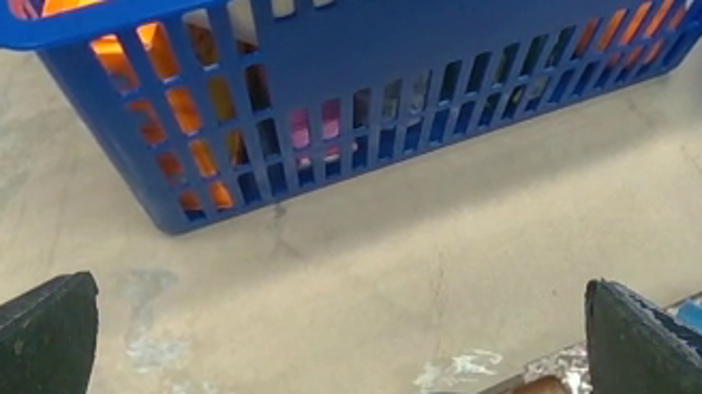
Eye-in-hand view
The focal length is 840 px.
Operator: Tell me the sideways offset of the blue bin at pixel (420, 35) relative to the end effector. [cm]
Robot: 2.5 to the right
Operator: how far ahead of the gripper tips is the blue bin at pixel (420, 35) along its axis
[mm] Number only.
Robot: 202
